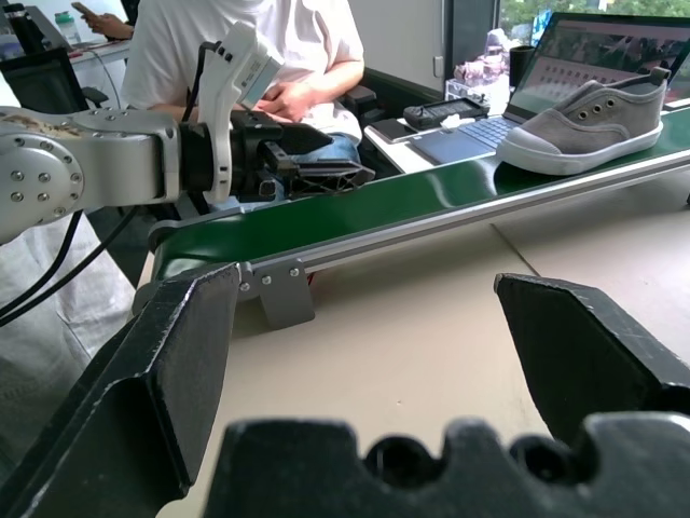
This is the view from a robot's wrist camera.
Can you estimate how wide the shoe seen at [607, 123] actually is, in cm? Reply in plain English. 7.0 centimeters or so.
